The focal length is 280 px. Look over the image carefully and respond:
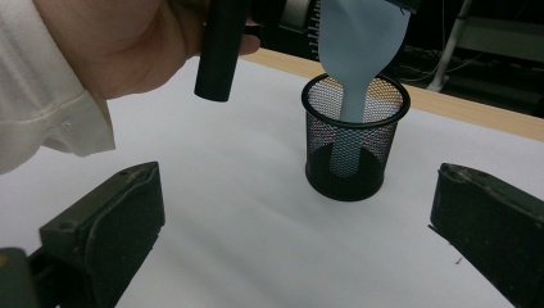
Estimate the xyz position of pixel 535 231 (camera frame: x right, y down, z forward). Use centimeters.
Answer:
(5.8, 1.7, 6.1)

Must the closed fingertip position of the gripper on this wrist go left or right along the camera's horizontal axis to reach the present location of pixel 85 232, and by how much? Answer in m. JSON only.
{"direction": "left", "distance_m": 0.045}

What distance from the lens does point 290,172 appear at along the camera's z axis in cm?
30.9

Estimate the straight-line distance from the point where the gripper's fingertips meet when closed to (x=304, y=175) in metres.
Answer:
0.19

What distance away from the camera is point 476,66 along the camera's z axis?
1690 millimetres

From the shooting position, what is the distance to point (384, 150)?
0.24 metres

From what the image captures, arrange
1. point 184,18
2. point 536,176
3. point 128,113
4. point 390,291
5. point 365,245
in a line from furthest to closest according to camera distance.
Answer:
1. point 128,113
2. point 536,176
3. point 365,245
4. point 390,291
5. point 184,18

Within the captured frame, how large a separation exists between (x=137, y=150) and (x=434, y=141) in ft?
1.19

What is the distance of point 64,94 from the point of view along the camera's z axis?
0.15m

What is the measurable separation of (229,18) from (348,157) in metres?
0.14

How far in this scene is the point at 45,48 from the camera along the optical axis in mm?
136

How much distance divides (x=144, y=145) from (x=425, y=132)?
35.4 centimetres

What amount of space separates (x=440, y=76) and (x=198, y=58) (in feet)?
4.64

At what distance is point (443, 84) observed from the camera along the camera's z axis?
1543mm

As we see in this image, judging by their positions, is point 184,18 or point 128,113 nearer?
point 184,18

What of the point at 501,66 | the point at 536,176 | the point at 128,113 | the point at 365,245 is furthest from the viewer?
the point at 501,66

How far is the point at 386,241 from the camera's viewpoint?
0.24 m

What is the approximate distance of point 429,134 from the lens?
34.0 cm

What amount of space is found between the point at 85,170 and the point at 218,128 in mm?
167

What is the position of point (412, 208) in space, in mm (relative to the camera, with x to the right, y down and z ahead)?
(134, 52, 264)

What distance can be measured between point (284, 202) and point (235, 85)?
0.25 m

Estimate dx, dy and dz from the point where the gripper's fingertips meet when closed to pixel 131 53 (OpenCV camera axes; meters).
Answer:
(-0.091, -0.066, 0.051)

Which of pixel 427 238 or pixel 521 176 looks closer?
pixel 427 238

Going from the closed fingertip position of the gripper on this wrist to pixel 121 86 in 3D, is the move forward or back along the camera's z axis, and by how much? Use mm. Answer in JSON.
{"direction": "forward", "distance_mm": 60}

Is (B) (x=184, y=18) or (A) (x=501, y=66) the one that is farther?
(A) (x=501, y=66)

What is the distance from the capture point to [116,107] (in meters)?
0.43

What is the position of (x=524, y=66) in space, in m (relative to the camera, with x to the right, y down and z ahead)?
(1.456, -0.505, 1.598)
